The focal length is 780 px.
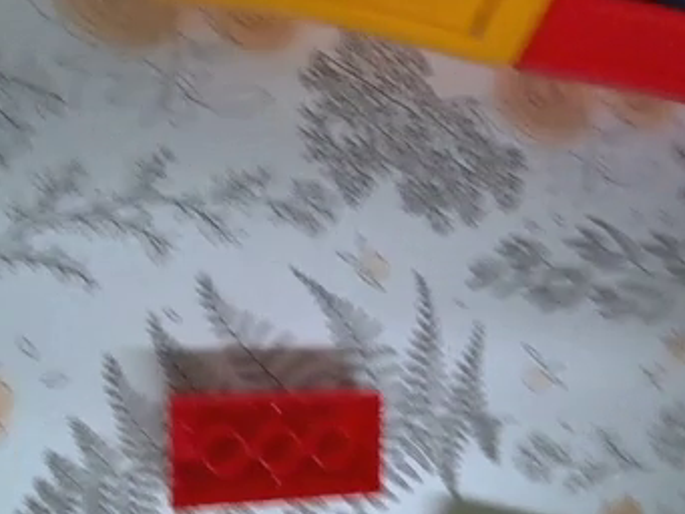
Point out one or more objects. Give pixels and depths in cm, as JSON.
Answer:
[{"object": "red brick", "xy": [276, 446], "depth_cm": 22.7}]

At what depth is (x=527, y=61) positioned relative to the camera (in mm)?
249

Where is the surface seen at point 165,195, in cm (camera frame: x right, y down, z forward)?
(-5.4, -1.8, 24.2)

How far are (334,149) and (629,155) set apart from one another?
0.377 ft

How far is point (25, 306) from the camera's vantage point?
22.8 cm

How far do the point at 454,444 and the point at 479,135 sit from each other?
10.7 centimetres

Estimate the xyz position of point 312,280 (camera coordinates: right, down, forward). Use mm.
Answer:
(-10, 8, 255)

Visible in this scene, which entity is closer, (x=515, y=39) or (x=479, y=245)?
(x=515, y=39)

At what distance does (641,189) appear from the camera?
0.29 m

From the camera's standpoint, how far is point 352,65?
263 mm

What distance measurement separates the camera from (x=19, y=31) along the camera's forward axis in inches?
9.16

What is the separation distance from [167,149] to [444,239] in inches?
3.79

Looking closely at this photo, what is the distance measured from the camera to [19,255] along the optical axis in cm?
22.8

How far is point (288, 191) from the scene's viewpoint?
9.99 inches

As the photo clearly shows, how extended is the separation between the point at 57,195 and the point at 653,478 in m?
0.23

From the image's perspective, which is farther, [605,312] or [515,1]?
[605,312]

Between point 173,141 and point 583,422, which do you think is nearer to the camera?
point 173,141

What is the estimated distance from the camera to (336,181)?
0.26 meters
